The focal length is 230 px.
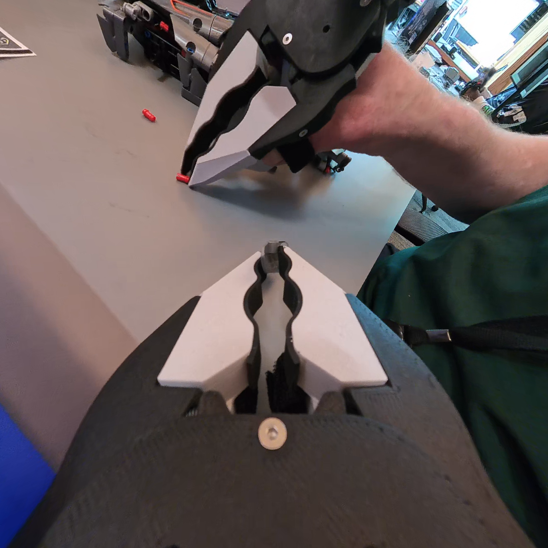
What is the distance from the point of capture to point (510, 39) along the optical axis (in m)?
3.746

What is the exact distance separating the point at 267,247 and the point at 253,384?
0.086 m

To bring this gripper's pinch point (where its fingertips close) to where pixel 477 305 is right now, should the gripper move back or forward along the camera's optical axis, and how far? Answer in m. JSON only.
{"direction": "forward", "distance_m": 0.028}

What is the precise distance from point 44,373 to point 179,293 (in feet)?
0.234

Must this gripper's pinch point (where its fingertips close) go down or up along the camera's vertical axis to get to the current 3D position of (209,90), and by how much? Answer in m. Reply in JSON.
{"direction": "up", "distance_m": 0.115}

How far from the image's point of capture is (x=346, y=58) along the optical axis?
0.401ft

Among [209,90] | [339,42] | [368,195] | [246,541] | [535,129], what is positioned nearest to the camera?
[246,541]

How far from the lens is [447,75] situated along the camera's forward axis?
1.876 m

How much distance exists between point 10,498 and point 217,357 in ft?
0.342

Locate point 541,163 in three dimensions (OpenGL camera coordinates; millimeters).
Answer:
(240, 99, -206)

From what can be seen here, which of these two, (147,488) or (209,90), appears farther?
(209,90)

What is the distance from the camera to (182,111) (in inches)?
9.05

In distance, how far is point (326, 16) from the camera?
0.409 feet

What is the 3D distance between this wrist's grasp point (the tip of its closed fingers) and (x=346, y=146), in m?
0.112

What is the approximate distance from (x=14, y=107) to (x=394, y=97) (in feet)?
0.864

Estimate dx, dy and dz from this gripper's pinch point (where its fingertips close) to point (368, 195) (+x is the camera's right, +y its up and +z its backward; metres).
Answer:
(0.130, 0.094, -0.168)

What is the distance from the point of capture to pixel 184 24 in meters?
0.206

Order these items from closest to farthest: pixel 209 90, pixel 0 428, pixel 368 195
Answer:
pixel 0 428, pixel 209 90, pixel 368 195

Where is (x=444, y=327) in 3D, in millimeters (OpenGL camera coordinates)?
(137, -43, -184)

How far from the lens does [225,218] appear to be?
0.194 m

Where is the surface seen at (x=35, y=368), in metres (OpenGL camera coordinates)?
(-0.111, -0.044, -0.108)

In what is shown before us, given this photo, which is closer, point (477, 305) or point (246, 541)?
point (246, 541)

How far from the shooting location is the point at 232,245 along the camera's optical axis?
0.609 feet

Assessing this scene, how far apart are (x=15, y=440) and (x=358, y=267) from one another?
10.04 inches

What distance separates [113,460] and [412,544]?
57mm

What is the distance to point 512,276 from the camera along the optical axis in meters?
0.173
